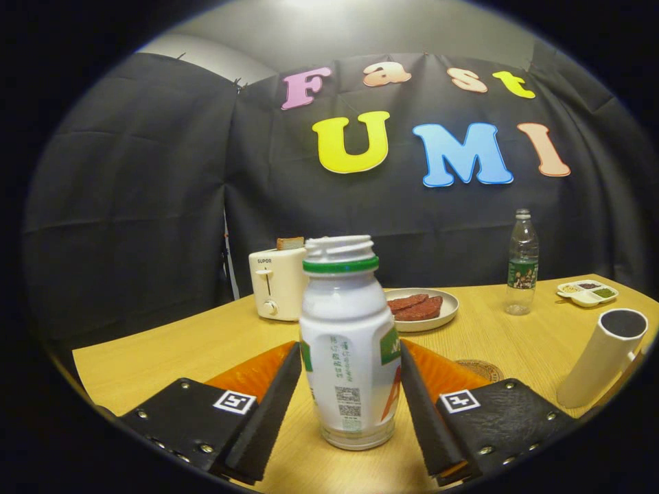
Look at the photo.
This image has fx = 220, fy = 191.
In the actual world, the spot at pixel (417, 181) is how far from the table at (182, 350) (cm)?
Around 82.8 centimetres, point to point.
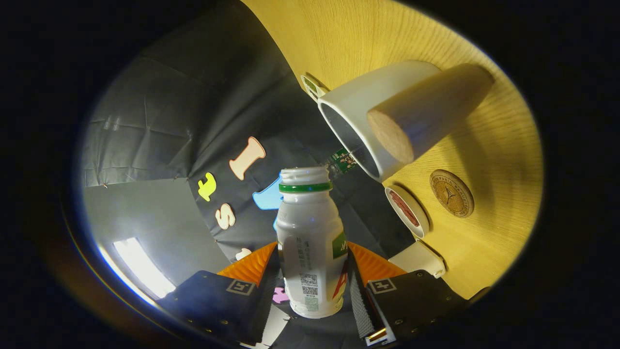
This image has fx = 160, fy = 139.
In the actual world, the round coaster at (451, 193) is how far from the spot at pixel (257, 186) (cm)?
Around 93.1 centimetres, point to point.
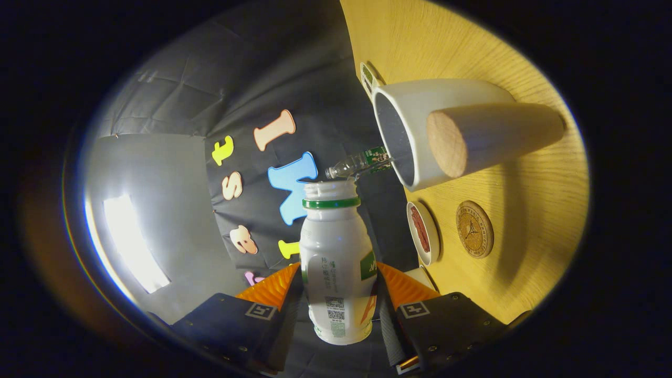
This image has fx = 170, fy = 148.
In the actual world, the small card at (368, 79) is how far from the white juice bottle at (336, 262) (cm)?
Around 49.2 centimetres, point to point.
